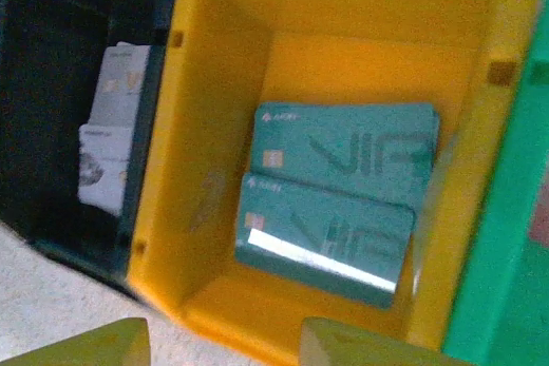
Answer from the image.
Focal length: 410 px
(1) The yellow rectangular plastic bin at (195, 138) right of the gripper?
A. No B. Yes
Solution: A
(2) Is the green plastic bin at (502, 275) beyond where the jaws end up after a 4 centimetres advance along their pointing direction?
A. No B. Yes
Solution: A
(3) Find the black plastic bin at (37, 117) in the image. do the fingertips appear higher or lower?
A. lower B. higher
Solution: A
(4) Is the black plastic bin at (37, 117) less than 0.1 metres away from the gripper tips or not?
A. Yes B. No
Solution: B
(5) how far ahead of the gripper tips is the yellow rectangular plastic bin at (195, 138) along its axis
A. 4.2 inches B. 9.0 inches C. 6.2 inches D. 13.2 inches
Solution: A
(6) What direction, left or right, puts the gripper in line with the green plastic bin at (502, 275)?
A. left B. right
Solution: B
